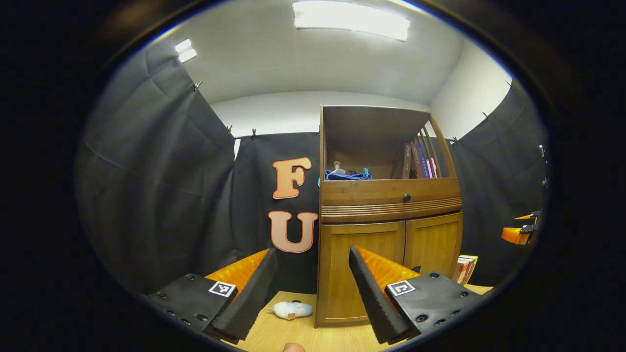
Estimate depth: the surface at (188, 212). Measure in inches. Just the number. 22.3
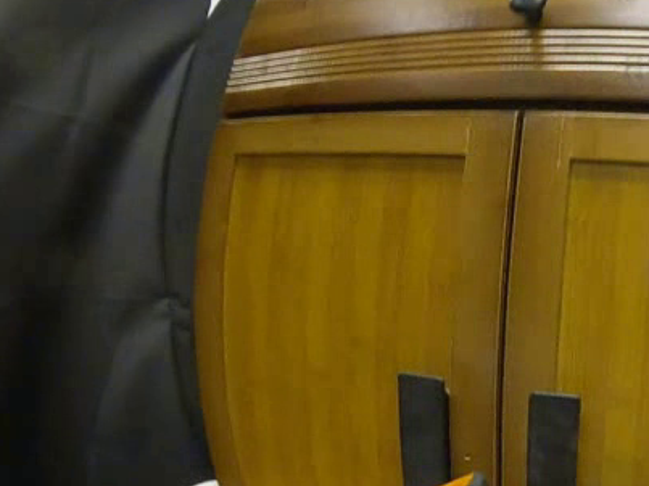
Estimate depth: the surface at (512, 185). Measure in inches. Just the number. 13.2
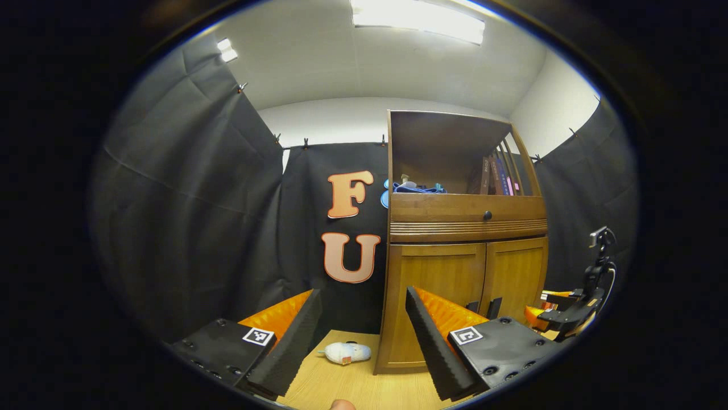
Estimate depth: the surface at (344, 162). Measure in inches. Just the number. 46.3
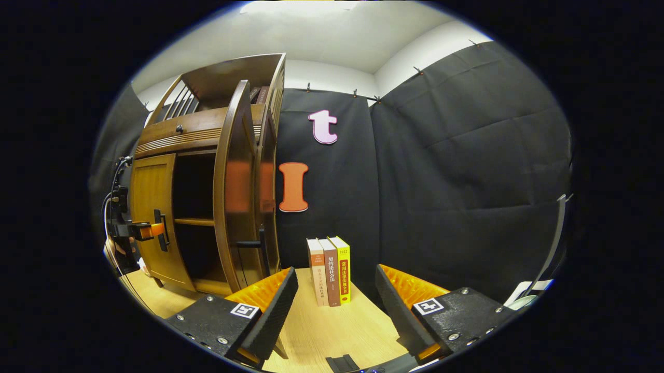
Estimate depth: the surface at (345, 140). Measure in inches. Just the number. 46.1
